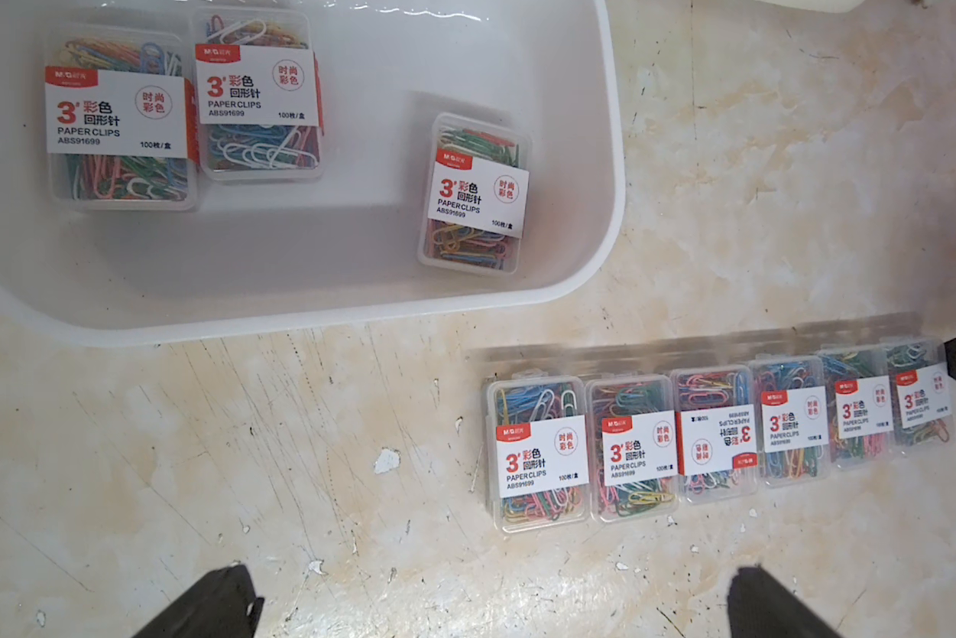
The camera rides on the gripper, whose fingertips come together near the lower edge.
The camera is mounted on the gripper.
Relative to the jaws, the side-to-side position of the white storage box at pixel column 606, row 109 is 2.2 inches to the right.
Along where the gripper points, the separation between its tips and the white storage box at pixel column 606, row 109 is 7.1 inches.
